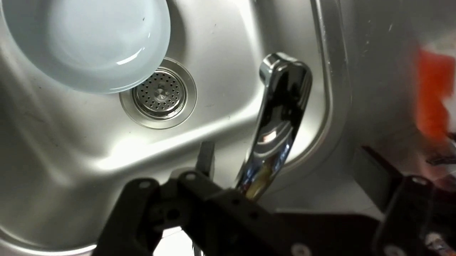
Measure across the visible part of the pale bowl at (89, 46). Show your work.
True size: about 18.6 cm
Edges: (18, 46), (167, 46)
Size in the image = 167 - 18 = 149 px
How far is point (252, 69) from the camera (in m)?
0.448
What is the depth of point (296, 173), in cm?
33.5
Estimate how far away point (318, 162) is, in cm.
33.4
